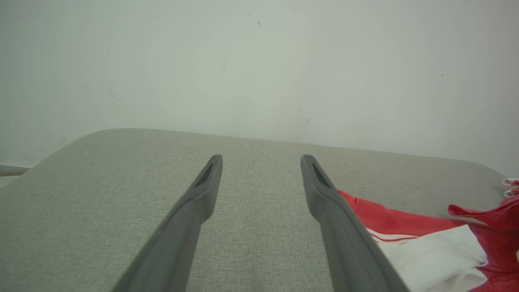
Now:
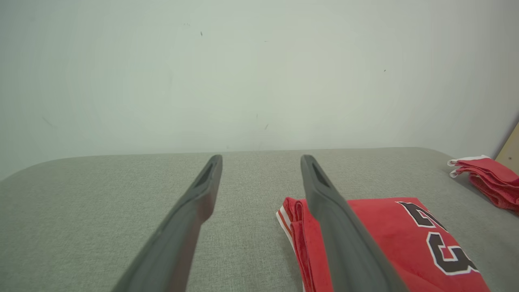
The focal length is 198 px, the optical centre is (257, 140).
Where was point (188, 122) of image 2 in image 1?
[234, 108]
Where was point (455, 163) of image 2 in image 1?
[511, 182]
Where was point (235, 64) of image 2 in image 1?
[286, 55]
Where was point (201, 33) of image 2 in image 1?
[258, 22]
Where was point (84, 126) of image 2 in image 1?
[142, 101]
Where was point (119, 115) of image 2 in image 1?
[173, 95]
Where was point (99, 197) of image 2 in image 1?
[161, 165]
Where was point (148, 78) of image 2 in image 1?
[203, 63]
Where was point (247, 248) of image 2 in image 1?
[295, 230]
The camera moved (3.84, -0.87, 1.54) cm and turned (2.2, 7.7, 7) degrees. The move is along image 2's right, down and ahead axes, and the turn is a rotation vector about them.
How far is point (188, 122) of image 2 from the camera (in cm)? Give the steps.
Same point in image 1: (234, 108)
Lens distortion: small
Corrected for the turn = (234, 108) rotated by (-2.2, -7.7, -7) degrees = (203, 120)
Disparity in x = 203 - 188 = 15 px
Pixels from centre = 203 - 257 = -54 px
Depth = (focal length * move right - pixels from centre * move ahead) / disparity = (198 * 3.84 - (-54) * 1.54) / 15 = (760.32 - (-83.16)) / 15 = 843.48 / 15 = 56.2 cm
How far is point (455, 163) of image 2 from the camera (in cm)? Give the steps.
Same point in image 1: (511, 182)
Lens distortion: too large to triangulate
Depth: about 40.3 cm
